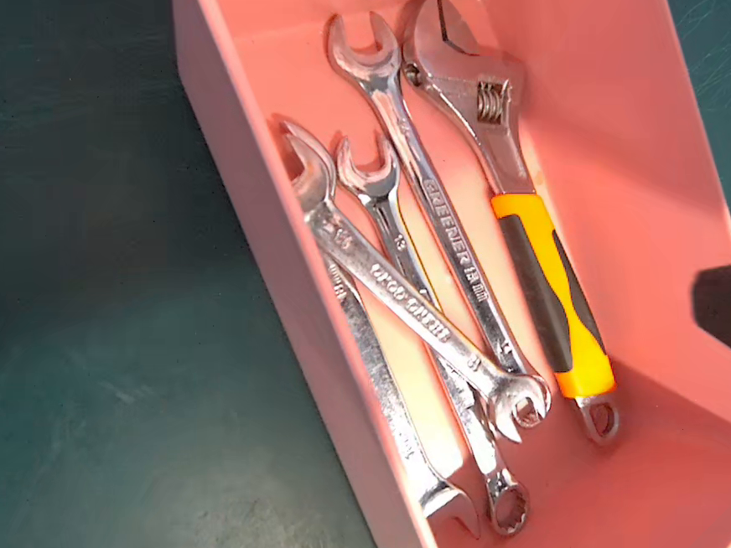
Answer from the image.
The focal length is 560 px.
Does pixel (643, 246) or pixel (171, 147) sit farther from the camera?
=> pixel (643, 246)
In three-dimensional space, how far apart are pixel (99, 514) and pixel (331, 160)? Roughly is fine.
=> about 125 mm
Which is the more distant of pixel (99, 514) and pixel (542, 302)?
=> pixel (542, 302)
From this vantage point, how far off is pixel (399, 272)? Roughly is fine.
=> about 221 mm
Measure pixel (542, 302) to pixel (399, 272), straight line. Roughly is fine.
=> about 73 mm
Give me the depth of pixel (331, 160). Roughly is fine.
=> about 214 mm
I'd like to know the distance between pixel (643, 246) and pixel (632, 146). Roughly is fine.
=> about 44 mm
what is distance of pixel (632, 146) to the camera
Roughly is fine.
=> about 215 mm
